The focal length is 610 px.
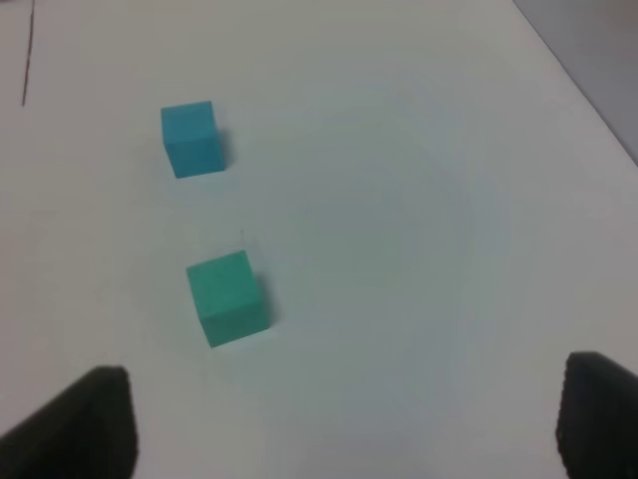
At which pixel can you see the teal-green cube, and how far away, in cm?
(226, 297), 34.8 cm

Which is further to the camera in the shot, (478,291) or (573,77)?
(573,77)

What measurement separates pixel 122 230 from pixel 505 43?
0.38 m

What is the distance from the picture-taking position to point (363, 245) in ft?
1.38

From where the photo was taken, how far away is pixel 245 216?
43.8 cm

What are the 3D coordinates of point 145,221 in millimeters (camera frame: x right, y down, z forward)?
(-126, -14, 436)

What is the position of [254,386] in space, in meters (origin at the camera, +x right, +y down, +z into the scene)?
(-0.039, 0.086, 0.357)

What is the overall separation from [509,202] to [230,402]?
24.3 centimetres

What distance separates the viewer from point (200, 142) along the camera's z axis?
17.16 inches

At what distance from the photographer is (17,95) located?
525 millimetres

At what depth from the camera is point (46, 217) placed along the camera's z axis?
1.445 feet

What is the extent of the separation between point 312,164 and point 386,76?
0.12 m

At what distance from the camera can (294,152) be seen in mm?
478

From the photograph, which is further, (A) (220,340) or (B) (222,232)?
(B) (222,232)

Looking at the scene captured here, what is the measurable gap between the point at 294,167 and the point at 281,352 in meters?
0.16

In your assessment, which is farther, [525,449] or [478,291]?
[478,291]

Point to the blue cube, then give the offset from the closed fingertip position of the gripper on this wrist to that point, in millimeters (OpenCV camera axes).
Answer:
[192, 138], offset (-94, -102, 312)

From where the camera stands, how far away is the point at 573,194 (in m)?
0.45

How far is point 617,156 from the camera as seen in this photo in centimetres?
47.0
